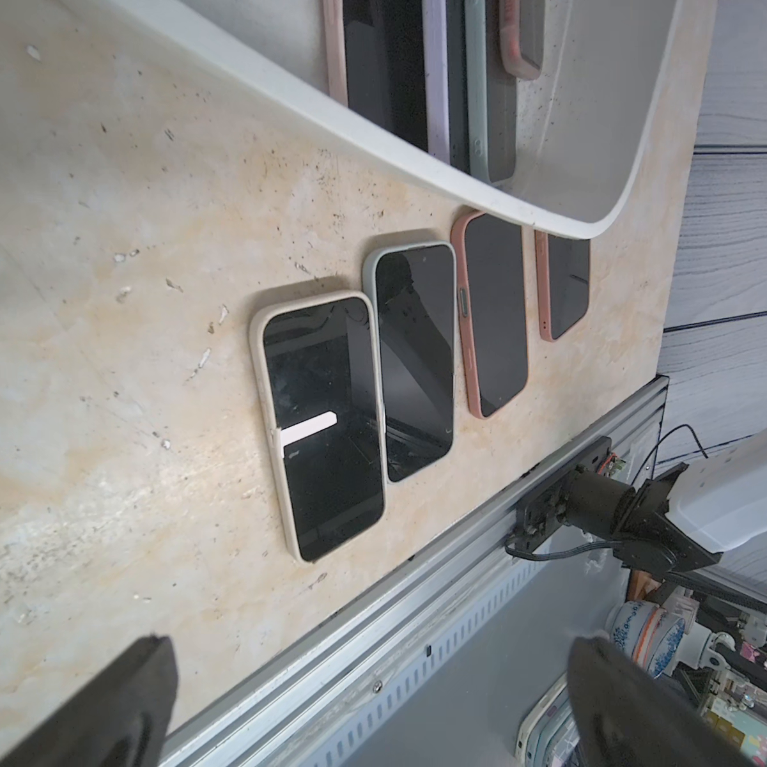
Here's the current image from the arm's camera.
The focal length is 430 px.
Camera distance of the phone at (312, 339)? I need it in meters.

The camera is separated from the phone at (312, 339) by 0.229 meters.

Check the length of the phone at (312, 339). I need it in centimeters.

The overall length of the phone at (312, 339) works out to 14.6 centimeters.

